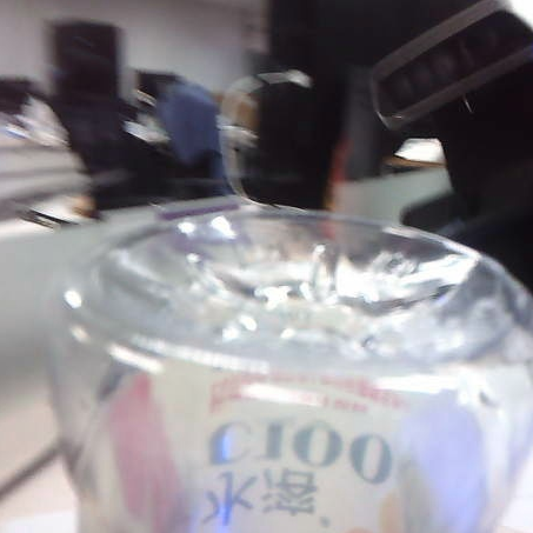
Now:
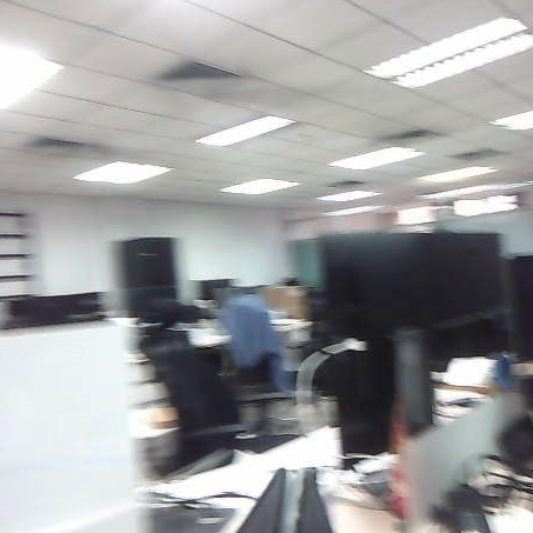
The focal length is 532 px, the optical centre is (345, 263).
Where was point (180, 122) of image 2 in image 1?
out of view
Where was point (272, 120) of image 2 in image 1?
out of view
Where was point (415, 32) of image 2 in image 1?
out of view
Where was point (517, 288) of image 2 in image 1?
hidden
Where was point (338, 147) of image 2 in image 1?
out of view
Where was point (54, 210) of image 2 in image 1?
out of view
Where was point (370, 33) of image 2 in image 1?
out of view
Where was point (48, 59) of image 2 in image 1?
out of view
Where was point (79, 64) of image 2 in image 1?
out of view
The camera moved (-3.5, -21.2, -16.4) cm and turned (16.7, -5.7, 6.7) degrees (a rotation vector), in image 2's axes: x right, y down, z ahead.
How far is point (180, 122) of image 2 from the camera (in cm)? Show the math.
Same point in image 1: out of view, so can't triangulate
Estimated depth ≈ 387.2 cm
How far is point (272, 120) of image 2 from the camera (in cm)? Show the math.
Same point in image 1: out of view, so can't triangulate
Estimated depth ≈ 392.5 cm
